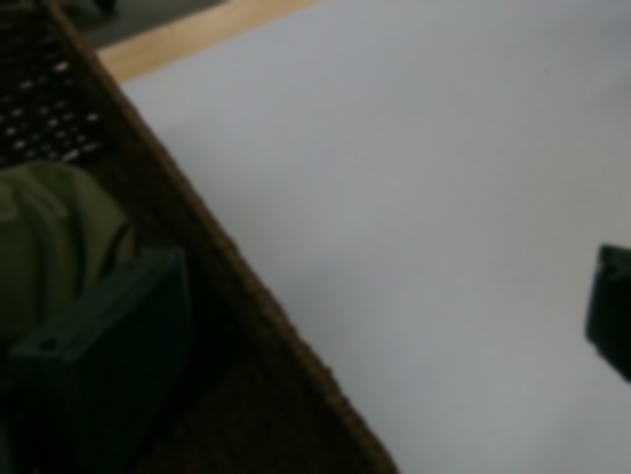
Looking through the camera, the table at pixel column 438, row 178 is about 0.31 metres away.
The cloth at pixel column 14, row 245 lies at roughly 0.17 metres from the camera.
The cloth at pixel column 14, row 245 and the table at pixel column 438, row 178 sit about 0.26 metres from each other.
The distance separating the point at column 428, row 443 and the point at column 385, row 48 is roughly 0.35 metres.
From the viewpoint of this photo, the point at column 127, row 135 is 0.21 metres away.
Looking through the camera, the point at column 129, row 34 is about 1.53 metres away.
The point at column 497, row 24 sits 0.43 metres from the camera.
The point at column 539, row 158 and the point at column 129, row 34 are 1.60 metres apart.
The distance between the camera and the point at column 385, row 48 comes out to 0.41 metres.
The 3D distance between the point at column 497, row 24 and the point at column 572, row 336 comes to 0.33 metres.
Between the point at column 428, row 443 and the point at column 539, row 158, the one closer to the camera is the point at column 428, row 443.
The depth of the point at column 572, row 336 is 0.24 metres.
